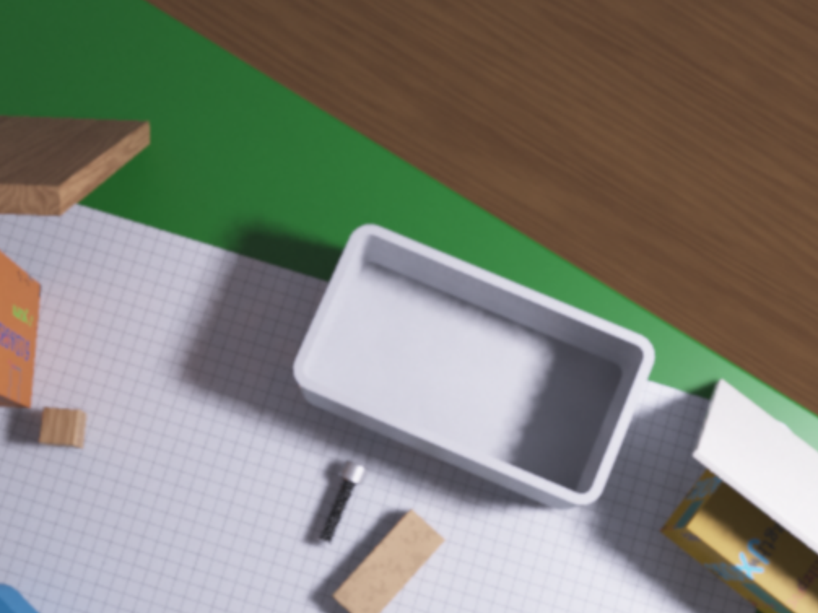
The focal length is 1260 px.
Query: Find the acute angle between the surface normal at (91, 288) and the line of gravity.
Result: 0°.
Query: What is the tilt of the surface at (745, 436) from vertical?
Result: 33°.
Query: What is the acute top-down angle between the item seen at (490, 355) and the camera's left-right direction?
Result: 23°.
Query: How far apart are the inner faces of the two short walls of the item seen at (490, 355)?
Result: 16.8 centimeters.
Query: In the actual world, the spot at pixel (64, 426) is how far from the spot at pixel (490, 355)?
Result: 25.2 centimeters.
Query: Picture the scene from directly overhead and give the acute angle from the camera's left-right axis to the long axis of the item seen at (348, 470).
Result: 68°.
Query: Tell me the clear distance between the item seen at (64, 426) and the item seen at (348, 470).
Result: 14.8 centimeters.
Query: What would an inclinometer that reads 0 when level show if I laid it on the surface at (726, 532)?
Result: 0°.
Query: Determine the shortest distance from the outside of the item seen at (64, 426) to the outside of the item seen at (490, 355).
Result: 12.8 centimeters.
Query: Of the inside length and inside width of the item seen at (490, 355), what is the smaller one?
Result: 8.8 centimeters.
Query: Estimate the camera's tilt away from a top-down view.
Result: 12°.
